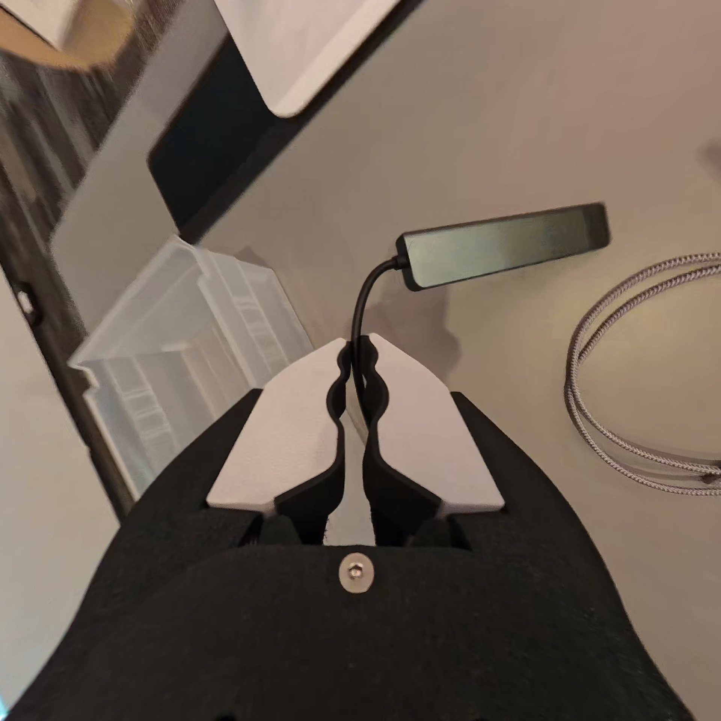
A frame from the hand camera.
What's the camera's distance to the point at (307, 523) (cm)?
7.3 centimetres

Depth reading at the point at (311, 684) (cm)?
3.9 centimetres

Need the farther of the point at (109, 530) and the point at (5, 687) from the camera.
the point at (109, 530)

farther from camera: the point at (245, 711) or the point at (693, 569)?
the point at (693, 569)

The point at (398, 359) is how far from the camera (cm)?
11.1 centimetres

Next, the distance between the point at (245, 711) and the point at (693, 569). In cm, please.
30.3 centimetres

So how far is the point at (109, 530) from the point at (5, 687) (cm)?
72.1 centimetres

